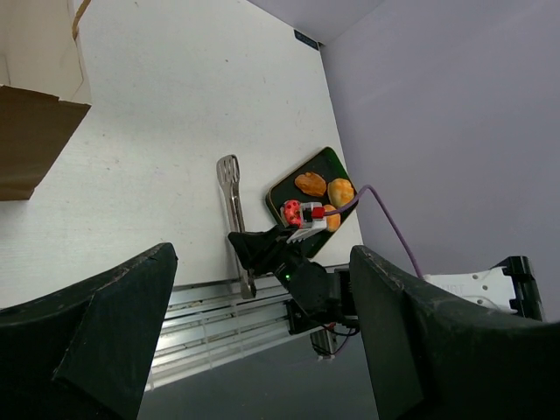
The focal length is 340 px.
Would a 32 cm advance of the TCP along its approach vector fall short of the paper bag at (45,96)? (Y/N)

N.

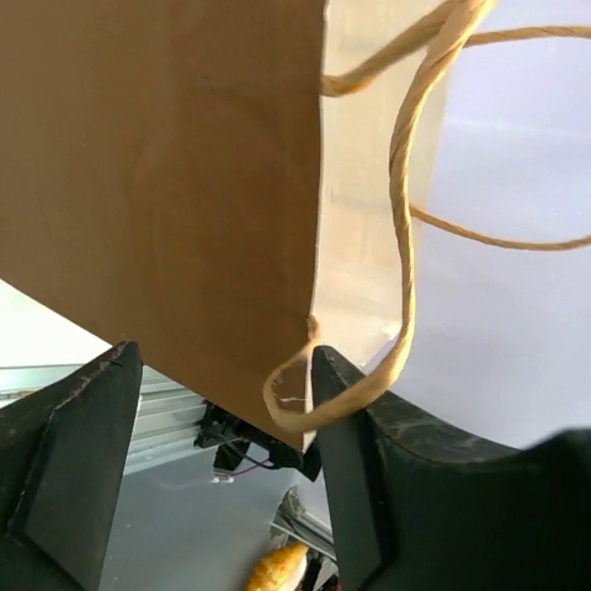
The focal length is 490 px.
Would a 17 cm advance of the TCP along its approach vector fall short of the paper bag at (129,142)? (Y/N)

N.

